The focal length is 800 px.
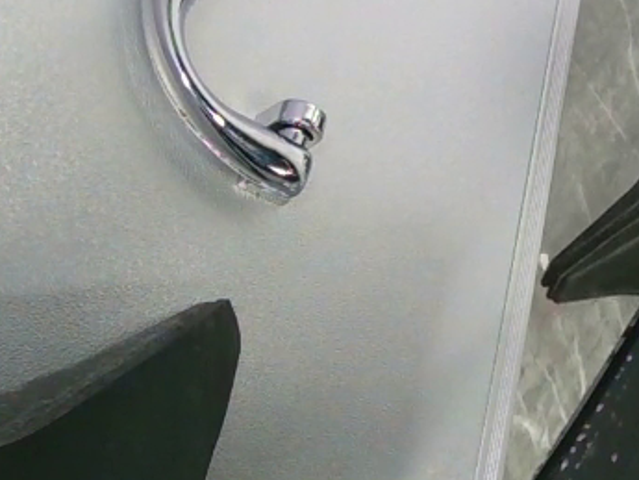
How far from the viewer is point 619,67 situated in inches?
19.52

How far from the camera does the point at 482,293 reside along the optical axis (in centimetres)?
19.6

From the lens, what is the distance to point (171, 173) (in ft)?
0.53

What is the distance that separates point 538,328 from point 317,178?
0.905ft

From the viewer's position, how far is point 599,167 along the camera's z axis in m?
0.47

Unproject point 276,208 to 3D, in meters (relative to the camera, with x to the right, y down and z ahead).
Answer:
(-0.008, -0.007, 0.172)

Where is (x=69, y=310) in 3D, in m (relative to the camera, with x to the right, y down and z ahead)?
(-0.042, 0.012, 0.149)

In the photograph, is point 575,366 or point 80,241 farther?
point 575,366

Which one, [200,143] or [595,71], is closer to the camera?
[200,143]

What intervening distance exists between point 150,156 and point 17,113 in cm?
2.3

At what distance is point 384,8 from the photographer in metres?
0.20

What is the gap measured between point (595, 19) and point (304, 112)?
387 millimetres

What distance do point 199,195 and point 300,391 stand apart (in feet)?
0.14

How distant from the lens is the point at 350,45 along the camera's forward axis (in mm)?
188

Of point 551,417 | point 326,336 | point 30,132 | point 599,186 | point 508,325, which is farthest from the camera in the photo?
point 599,186

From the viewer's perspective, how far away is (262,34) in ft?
0.58

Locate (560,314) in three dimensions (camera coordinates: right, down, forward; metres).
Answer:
(0.134, 0.041, 0.430)

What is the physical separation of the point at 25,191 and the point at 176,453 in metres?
0.05

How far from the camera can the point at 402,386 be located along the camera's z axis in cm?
17.9

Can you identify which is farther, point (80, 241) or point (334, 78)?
point (334, 78)

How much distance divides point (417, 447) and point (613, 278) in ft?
0.36

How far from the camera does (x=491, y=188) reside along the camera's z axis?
0.20 m

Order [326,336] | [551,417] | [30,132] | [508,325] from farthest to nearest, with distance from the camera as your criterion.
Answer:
1. [551,417]
2. [508,325]
3. [326,336]
4. [30,132]
